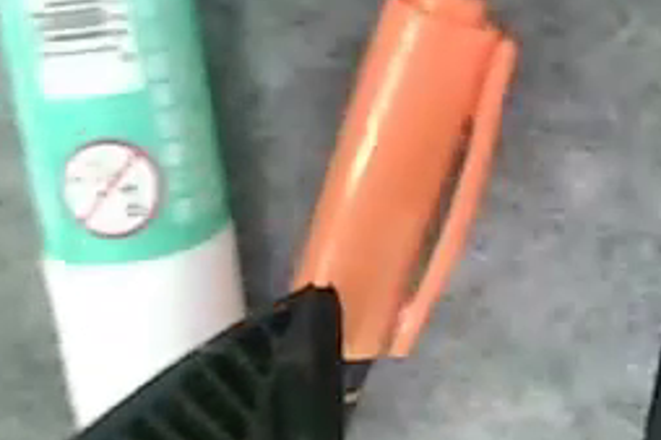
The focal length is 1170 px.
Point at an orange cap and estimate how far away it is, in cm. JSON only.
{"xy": [433, 82], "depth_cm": 12.8}
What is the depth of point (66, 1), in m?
0.122
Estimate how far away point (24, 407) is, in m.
0.151
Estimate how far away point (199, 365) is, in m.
0.113
